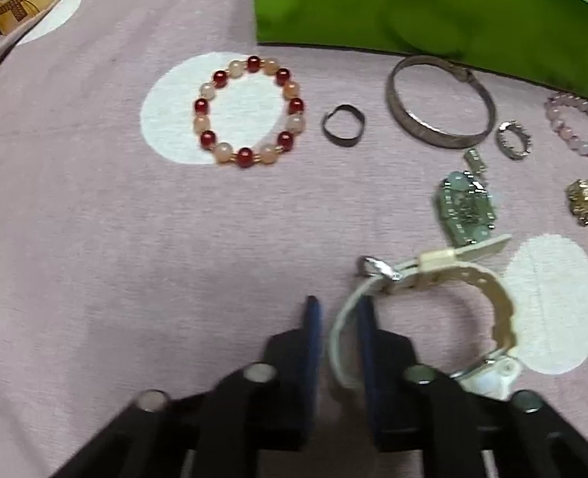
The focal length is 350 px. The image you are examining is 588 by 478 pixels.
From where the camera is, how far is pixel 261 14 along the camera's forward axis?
0.490 feet

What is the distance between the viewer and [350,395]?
0.122 metres

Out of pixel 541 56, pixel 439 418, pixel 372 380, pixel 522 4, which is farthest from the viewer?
pixel 541 56

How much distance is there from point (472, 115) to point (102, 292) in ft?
0.647

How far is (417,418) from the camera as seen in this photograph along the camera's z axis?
2.72 inches

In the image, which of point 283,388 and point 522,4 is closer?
point 283,388

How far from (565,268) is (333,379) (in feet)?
0.411

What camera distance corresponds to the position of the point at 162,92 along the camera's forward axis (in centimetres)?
16.0

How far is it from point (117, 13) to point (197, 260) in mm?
184

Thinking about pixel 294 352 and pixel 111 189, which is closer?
pixel 294 352

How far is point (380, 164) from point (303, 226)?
45 millimetres

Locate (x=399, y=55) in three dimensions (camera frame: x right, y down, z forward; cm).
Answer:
(5.7, -10.2, 17.0)

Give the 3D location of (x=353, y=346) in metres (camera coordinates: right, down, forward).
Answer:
(0.022, 0.041, 0.128)

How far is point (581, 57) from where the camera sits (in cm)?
13.5

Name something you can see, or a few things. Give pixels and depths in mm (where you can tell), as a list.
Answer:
- dark ring [343,125]
- small silver ring [513,139]
- cream watch [475,288]: 134 mm
- silver bangle [437,98]
- green pendant [463,202]: 135 mm

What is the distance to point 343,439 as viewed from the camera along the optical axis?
117mm

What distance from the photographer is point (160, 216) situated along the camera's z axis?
0.142 meters

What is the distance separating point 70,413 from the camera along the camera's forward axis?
0.382 feet
